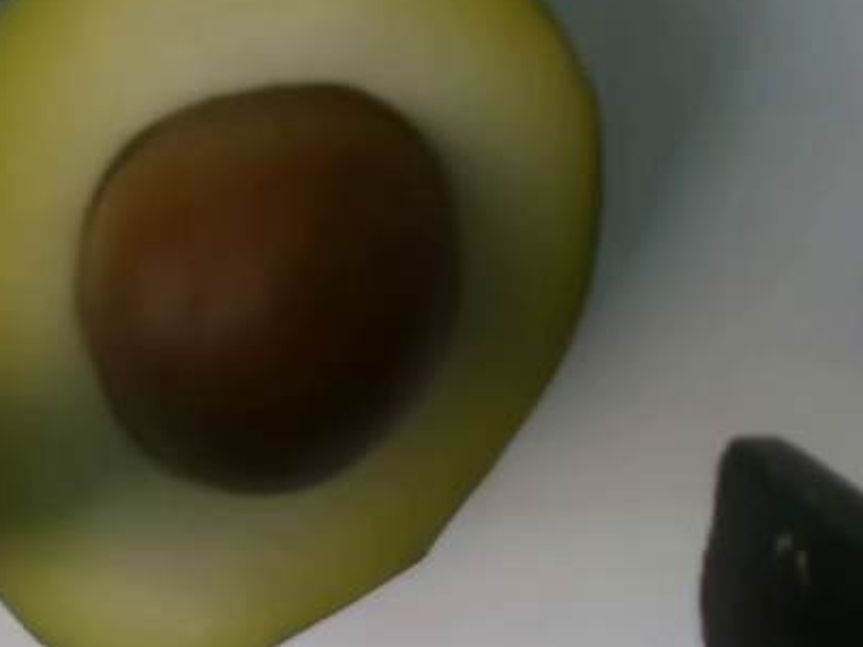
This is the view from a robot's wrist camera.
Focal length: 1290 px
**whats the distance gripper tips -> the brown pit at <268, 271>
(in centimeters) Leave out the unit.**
2.8

